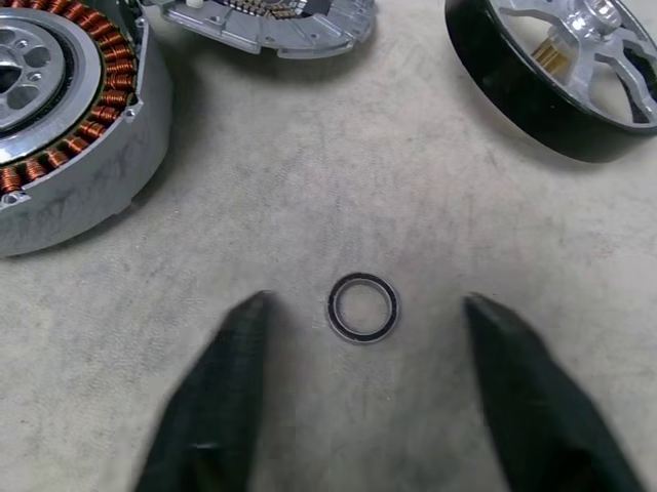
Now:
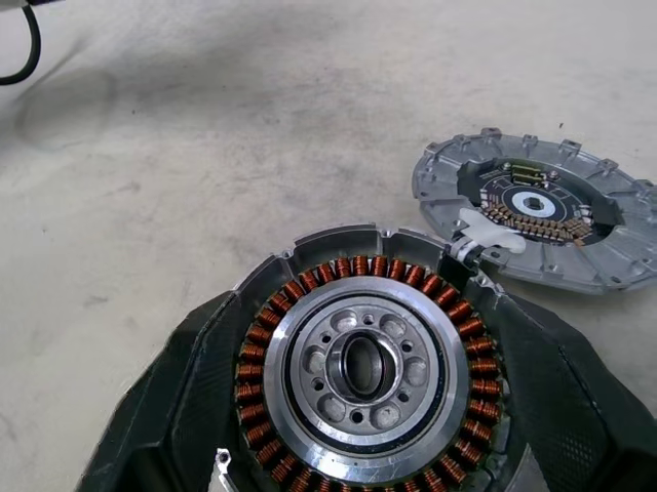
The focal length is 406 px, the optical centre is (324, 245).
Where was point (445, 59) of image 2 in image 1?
out of view
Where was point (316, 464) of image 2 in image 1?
out of view
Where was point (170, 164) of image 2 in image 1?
out of view
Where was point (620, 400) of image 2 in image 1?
on the gripper
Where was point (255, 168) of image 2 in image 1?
out of view
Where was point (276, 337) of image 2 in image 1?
out of view
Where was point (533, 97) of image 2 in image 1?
out of view
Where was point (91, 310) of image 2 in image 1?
out of view
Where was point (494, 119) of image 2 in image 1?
out of view
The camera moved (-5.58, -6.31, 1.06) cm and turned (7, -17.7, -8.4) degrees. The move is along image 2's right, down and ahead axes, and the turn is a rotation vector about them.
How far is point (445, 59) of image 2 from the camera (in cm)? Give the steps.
Match in image 1: out of view, so can't triangulate
Estimated depth ~ 24.6 cm
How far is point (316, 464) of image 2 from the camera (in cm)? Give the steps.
Match in image 1: out of view, so can't triangulate
Estimated depth ~ 9.6 cm
